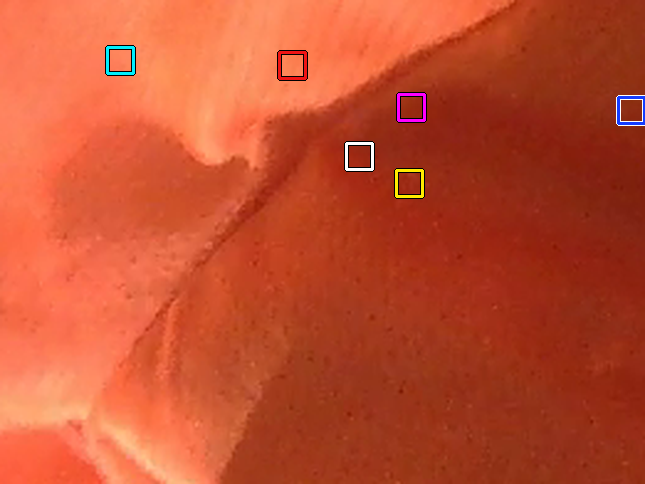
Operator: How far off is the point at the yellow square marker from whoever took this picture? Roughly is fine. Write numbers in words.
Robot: Nine centimetres.
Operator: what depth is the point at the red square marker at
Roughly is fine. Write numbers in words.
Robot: Nine centimetres.
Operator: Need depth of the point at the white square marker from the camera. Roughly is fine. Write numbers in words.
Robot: Nine centimetres.
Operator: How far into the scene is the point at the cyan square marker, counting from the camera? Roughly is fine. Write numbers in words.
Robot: Ten centimetres.
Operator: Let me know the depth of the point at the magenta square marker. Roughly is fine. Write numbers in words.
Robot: Nine centimetres.
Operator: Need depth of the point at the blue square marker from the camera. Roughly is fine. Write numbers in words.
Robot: Nine centimetres.
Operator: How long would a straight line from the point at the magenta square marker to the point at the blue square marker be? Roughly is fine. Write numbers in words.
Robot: Two centimetres.
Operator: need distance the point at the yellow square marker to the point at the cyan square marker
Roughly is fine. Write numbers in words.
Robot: Three centimetres.
